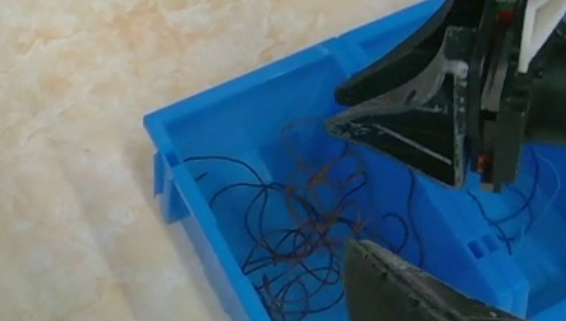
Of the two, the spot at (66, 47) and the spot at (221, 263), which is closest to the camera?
the spot at (221, 263)
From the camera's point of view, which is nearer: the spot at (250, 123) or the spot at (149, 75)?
the spot at (250, 123)
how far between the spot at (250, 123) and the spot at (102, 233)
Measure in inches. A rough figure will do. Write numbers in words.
six inches
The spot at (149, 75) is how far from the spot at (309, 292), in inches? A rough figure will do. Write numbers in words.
nine inches
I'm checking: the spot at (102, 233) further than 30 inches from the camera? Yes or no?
no
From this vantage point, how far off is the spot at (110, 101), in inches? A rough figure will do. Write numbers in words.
twenty-two inches
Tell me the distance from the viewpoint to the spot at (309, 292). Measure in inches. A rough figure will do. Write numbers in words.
twenty inches
